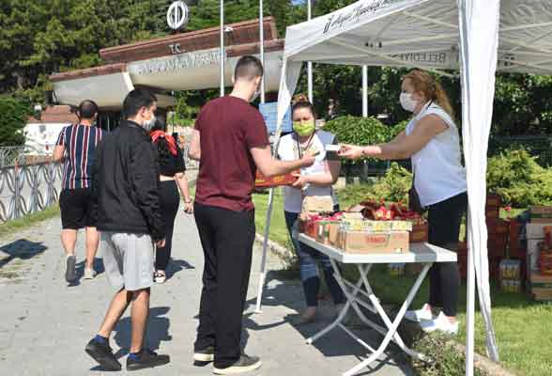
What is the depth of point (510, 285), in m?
6.99
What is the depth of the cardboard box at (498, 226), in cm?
728.9
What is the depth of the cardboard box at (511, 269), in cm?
697.7
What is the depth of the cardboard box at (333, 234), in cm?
502.3
